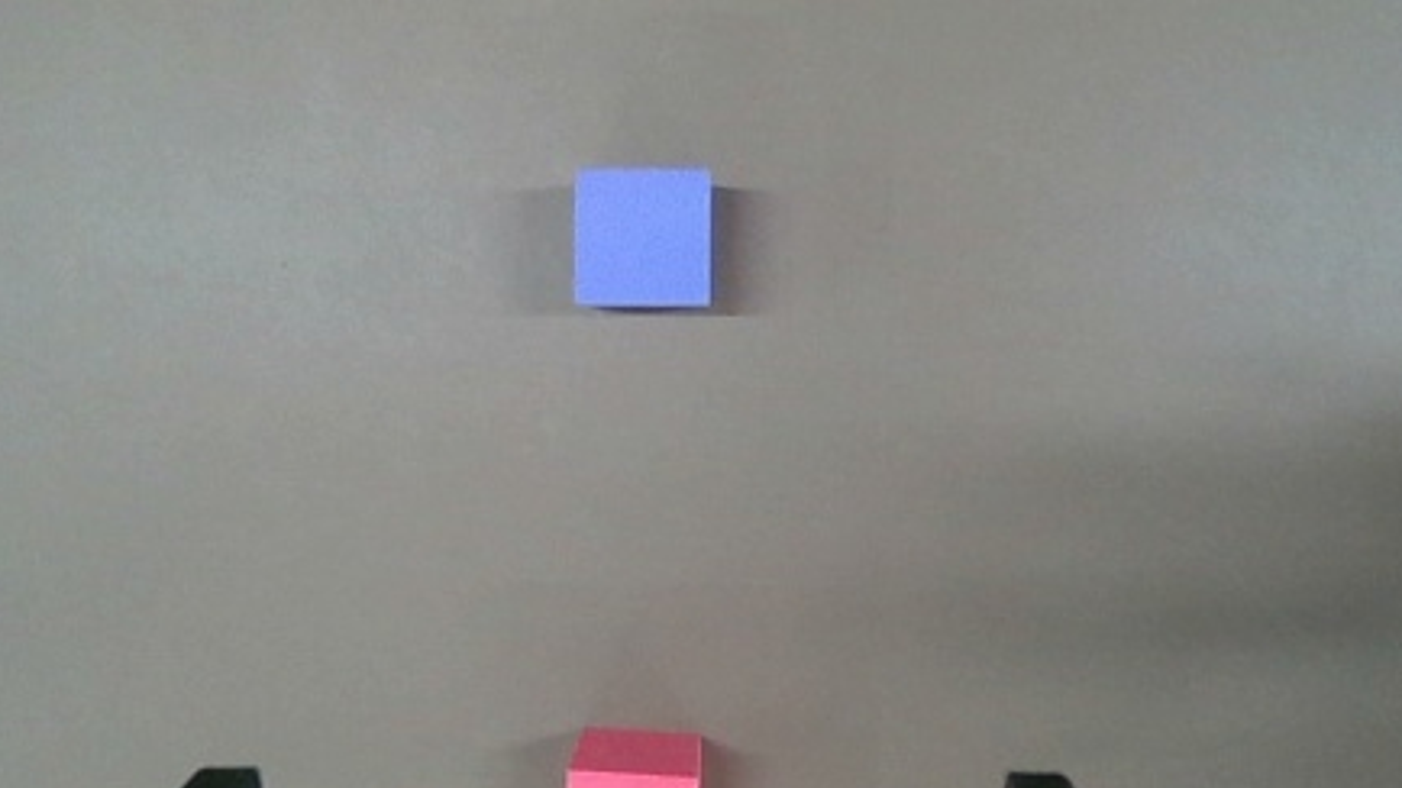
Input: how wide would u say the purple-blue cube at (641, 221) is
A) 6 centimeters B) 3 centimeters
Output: A)
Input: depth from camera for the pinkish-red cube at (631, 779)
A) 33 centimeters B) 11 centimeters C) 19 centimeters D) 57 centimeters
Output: D)
